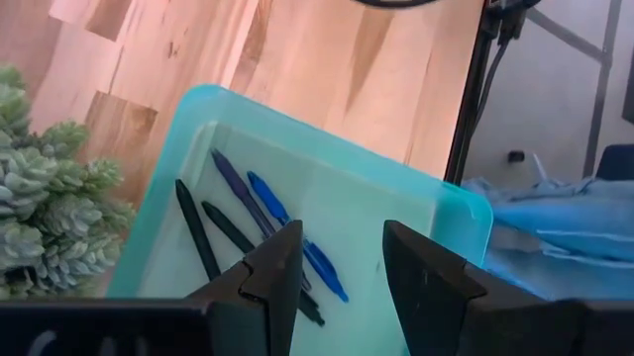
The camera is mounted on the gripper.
Question: Should an alarm that triggers when the slim black pen located at (185, 201) is left of the gripper in the camera view stay silent?
Answer: no

Question: If this image were rotated 180 degrees, which side of the plant located at (64, 222) would the gripper be on, left or right?
Answer: left

